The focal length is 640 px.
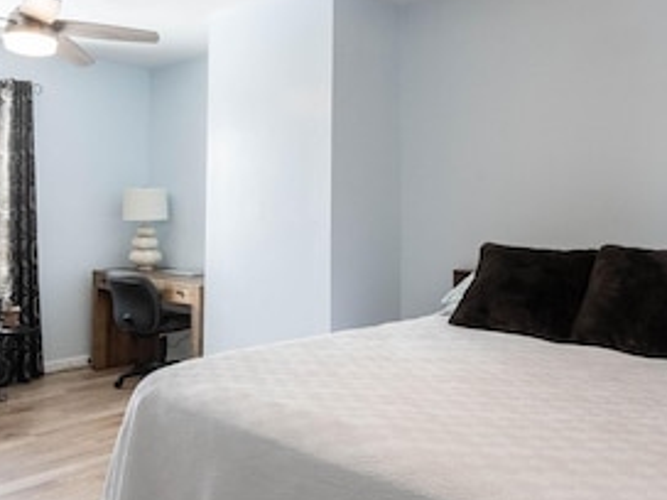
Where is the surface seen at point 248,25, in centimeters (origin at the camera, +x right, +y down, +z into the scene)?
(-53, -138, 377)

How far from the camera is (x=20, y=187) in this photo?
14.4 ft

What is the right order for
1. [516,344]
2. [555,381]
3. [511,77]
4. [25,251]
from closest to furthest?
[555,381] → [516,344] → [511,77] → [25,251]

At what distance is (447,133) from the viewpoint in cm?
363

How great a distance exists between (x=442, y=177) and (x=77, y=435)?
248cm

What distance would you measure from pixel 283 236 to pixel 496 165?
122 centimetres

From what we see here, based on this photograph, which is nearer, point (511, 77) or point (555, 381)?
point (555, 381)

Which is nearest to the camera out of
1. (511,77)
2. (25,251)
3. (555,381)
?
(555,381)

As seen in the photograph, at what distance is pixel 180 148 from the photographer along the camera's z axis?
5101 millimetres

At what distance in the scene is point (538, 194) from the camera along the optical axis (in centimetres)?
333

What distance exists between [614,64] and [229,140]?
215cm

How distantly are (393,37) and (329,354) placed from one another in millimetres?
2273

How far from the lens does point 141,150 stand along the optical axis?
208 inches

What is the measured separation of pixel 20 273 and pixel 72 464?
187 cm

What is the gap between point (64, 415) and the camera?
3799 mm

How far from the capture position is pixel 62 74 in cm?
465

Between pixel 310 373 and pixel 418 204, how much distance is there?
6.51 feet

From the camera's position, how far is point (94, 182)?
4964 mm

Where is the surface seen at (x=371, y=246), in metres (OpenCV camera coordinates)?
(0.19, -0.04, 3.67)

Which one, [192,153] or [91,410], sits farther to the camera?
[192,153]

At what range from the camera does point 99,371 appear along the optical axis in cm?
487

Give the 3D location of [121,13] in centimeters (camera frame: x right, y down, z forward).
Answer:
(-134, -149, 378)
